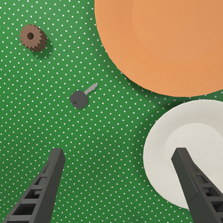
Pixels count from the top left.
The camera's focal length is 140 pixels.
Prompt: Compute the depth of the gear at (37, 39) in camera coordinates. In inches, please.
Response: Approximately 7.7 in

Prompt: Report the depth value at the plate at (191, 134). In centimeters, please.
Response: Approximately 20.6 cm

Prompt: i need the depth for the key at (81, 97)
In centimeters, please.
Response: Approximately 21.4 cm

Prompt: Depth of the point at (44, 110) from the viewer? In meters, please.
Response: Approximately 0.223 m

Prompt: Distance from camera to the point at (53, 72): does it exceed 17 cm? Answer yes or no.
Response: Yes

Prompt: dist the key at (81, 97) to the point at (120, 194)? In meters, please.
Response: Approximately 0.171 m

